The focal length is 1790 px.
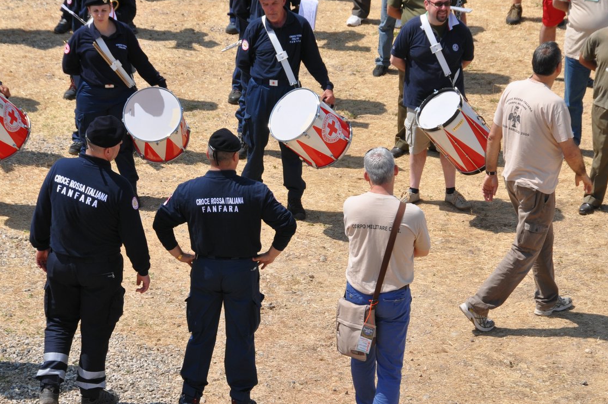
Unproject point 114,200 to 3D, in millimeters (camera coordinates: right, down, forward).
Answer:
(-1221, -7, 11542)

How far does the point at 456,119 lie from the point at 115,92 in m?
3.42

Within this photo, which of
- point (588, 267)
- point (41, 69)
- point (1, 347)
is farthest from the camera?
point (41, 69)

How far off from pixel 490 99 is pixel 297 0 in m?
3.70

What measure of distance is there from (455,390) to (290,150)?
16.2ft

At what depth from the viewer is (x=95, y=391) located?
12.3 metres

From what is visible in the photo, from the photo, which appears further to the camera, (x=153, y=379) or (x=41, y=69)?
(x=41, y=69)

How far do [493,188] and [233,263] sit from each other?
3450mm

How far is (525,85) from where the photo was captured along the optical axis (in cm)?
1379

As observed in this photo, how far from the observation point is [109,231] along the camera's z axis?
38.3 ft

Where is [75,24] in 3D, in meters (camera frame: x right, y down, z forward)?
(-3.43, -2.67, 26.96)

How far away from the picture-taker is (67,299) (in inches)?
469

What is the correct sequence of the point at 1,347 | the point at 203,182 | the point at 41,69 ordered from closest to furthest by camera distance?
1. the point at 203,182
2. the point at 1,347
3. the point at 41,69

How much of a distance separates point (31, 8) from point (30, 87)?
534 cm

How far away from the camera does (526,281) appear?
53.9 feet

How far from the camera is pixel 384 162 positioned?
1106cm

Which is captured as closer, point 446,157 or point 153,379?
point 153,379

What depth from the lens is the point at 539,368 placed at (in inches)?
533

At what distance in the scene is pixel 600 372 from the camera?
13341mm

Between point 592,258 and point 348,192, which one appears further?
point 348,192

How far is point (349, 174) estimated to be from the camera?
812 inches

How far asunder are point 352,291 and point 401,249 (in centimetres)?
53

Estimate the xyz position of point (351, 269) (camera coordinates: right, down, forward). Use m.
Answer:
(0.30, 0.43, 11.38)
